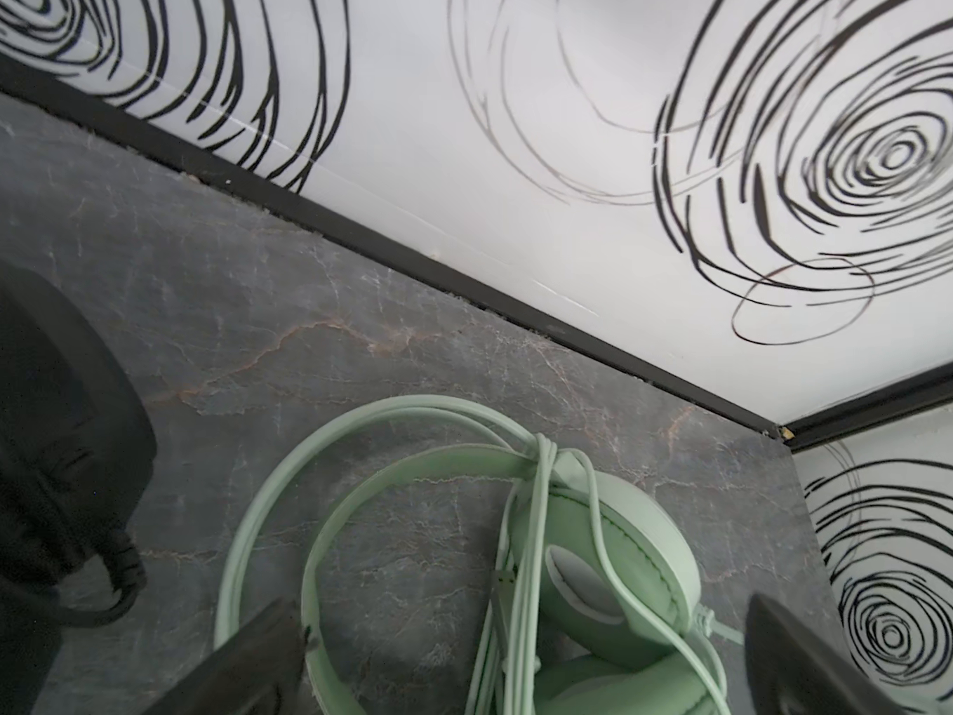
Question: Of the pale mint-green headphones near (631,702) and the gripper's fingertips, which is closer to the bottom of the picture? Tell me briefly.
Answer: The pale mint-green headphones near (631,702) is closer to the bottom edge than the gripper's fingertips.

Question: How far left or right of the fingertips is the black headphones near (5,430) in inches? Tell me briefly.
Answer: Close to 4.8 inches to the left.

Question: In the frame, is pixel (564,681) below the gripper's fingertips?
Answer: Yes.

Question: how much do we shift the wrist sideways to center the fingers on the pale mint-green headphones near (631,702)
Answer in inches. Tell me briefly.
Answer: 1.7 inches to the right, more or less.

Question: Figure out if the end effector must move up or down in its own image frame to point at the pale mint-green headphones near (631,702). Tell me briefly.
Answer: Down.

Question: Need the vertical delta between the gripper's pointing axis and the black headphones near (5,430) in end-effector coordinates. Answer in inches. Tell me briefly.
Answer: 0.9 inches up.

